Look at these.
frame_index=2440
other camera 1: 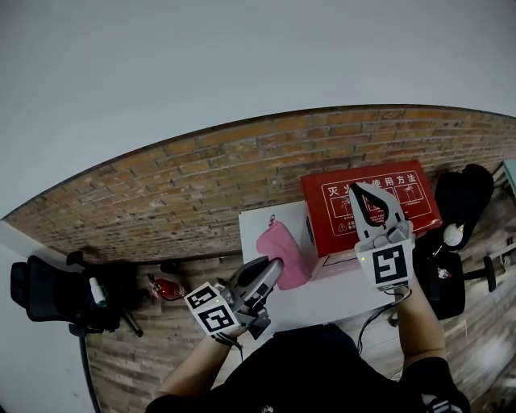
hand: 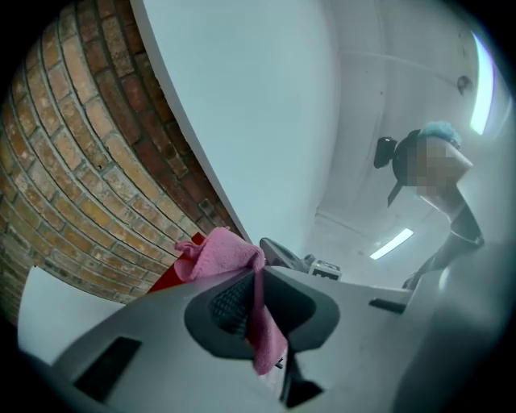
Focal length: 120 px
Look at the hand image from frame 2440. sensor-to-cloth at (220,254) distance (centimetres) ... 10.1
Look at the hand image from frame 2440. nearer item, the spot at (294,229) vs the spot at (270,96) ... spot at (270,96)
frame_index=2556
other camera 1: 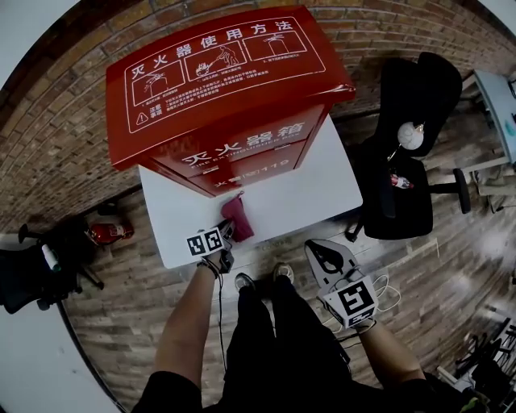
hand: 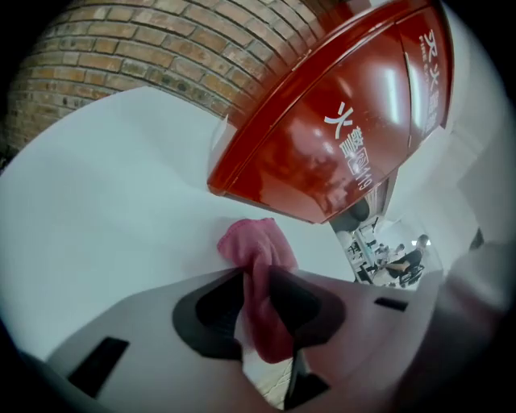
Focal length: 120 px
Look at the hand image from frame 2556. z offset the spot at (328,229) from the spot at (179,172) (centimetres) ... 28.5
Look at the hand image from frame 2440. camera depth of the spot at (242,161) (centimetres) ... 37.6
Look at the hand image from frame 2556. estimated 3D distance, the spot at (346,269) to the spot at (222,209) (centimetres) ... 45.7
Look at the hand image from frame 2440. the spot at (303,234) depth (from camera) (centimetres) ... 206.6
